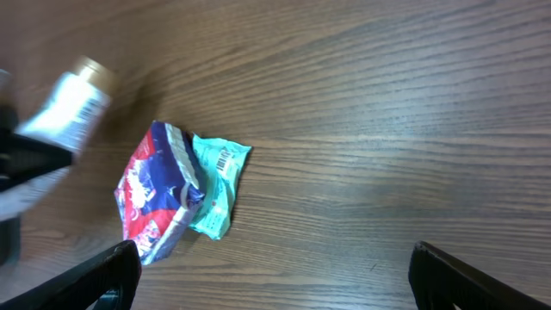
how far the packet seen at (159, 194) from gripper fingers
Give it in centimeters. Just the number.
24

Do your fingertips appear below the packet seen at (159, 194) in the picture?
yes

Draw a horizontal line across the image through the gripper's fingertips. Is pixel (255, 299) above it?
no

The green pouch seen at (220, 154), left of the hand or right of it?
left

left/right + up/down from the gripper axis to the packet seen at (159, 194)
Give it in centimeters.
12 left / 9 down

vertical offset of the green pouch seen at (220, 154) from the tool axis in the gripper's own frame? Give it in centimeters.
7 down

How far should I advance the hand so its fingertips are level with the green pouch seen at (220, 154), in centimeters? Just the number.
24

